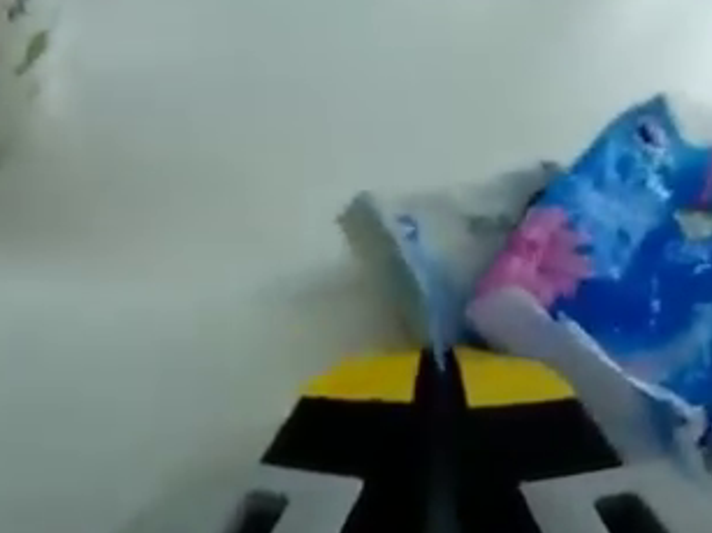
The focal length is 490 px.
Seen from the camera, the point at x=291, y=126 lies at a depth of 16.7 cm.
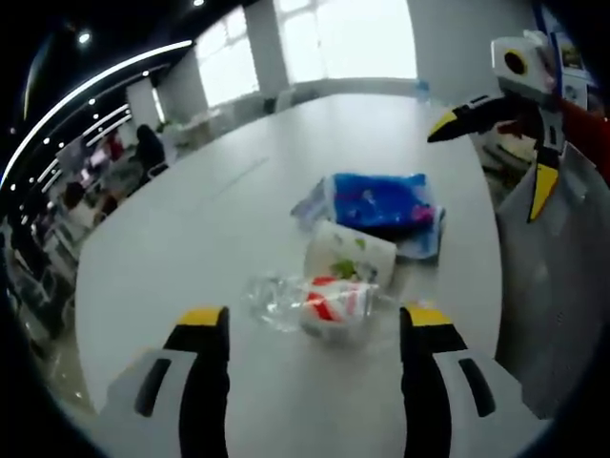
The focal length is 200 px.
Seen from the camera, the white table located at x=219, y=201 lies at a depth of 41.1 cm.
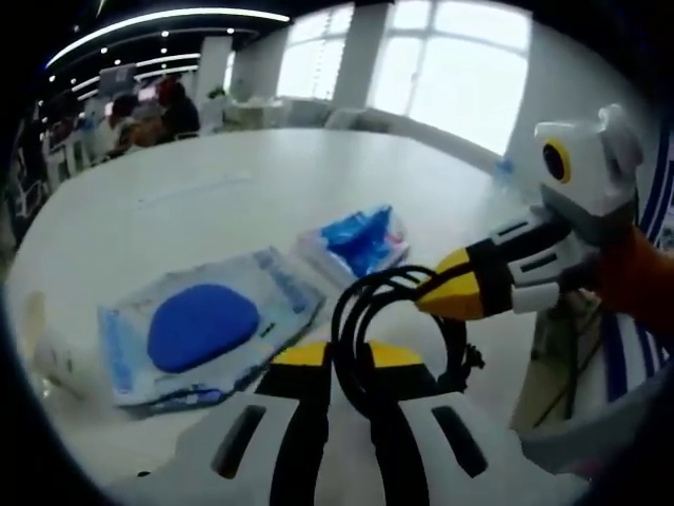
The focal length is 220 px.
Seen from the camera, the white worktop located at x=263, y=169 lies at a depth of 47.7 cm.
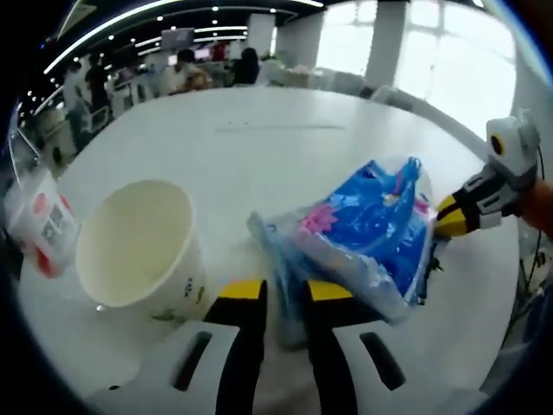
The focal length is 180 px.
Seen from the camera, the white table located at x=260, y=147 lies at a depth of 28.4 cm.
